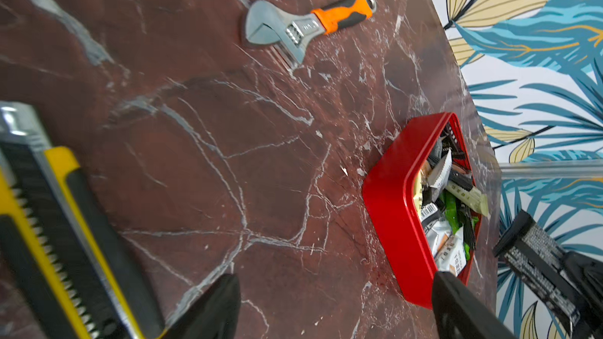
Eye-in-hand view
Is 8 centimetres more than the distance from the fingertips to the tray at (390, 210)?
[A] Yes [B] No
[B]

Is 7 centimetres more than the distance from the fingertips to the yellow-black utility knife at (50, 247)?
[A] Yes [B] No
[B]

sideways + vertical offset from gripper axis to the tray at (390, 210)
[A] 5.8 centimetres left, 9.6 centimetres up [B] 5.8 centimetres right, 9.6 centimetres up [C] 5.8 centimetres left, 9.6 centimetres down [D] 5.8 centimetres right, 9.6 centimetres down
[D]

